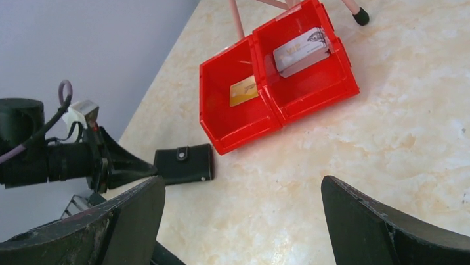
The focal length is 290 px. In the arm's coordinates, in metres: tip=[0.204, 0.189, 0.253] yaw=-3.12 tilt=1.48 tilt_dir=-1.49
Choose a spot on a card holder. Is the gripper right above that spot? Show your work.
Card holder: at (183, 163)
Going straight down, the gripper lands at: (361, 261)
Offset right in the image ≈ -0.262 m
Offset up in the image ≈ 0.185 m
Image right, in the arm's axes = (cos(yaw), sin(yaw)) = (cos(-3.12), sin(-3.12)) = (-1.000, -0.022)
Image up, in the arm's axes = (-sin(yaw), cos(yaw)) = (0.022, -1.000)
Move = offset right * image right + offset up * image up = -0.262 * (-1.000, -0.022) + 0.185 * (0.022, -1.000) = (0.266, -0.179) m
Target = tip + move = (0.204, 0.189) + (0.266, -0.179) = (0.470, 0.010) m
Distance to move = sqrt(0.266^2 + (-0.179)^2) = 0.321 m
Lined up (within 0.02 m)? 0.321 >= 0.02, so no
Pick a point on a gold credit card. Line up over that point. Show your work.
Gold credit card: at (243, 91)
Going straight down, the gripper lands at: (361, 261)
Offset right in the image ≈ -0.152 m
Offset up in the image ≈ 0.323 m
Image right, in the arm's axes = (cos(yaw), sin(yaw)) = (cos(-3.12), sin(-3.12)) = (-1.000, -0.022)
Image up, in the arm's axes = (-sin(yaw), cos(yaw)) = (0.022, -1.000)
Move = offset right * image right + offset up * image up = -0.152 * (-1.000, -0.022) + 0.323 * (0.022, -1.000) = (0.159, -0.320) m
Target = tip + move = (0.204, 0.189) + (0.159, -0.320) = (0.363, -0.131) m
Distance to move = sqrt(0.159^2 + (-0.320)^2) = 0.357 m
Lined up before the move (within 0.02 m)? 0.357 >= 0.02, so no
